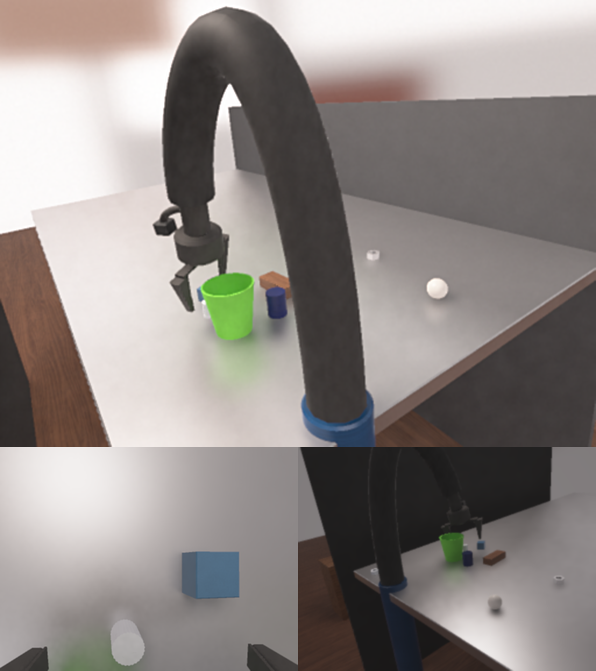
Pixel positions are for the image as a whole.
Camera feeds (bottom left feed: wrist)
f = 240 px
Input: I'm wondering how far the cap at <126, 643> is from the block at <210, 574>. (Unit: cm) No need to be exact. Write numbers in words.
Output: Six centimetres
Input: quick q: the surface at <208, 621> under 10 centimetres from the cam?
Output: No
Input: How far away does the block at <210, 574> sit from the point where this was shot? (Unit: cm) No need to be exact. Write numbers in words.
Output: Fifteen centimetres
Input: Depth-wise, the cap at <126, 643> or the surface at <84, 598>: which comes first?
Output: The cap at <126, 643>
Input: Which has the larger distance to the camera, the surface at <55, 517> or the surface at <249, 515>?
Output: The surface at <249, 515>
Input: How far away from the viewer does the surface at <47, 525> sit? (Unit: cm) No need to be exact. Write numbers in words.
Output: Sixteen centimetres
